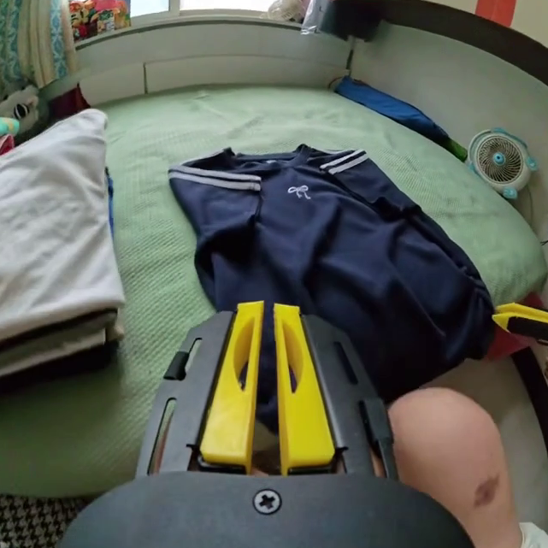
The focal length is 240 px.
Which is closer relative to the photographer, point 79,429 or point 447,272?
point 79,429

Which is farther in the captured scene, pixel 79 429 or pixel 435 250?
pixel 435 250

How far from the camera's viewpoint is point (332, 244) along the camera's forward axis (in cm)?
38.6

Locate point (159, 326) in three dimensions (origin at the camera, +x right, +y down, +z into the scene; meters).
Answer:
(-0.150, 0.063, 0.286)

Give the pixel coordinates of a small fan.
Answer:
[501, 160]

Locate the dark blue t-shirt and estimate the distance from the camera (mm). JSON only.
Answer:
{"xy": [337, 244], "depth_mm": 387}

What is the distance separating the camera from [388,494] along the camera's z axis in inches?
1.51

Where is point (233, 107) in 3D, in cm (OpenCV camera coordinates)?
(-16.5, -72.7, 91.3)

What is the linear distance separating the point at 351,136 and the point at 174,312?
83.1 cm

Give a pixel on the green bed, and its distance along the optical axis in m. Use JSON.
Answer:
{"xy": [149, 152], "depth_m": 0.559}

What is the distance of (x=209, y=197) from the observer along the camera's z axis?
1.390 ft

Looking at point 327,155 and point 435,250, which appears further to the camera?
point 327,155

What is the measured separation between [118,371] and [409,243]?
1.693 feet

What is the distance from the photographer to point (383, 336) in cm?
30.8

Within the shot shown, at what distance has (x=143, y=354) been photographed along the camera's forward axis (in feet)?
0.865

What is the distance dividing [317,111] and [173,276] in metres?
1.051

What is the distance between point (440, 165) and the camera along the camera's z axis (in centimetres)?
78.2

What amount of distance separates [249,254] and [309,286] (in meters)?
0.099

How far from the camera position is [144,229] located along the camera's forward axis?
14.80 inches

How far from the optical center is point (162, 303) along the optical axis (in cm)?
30.4
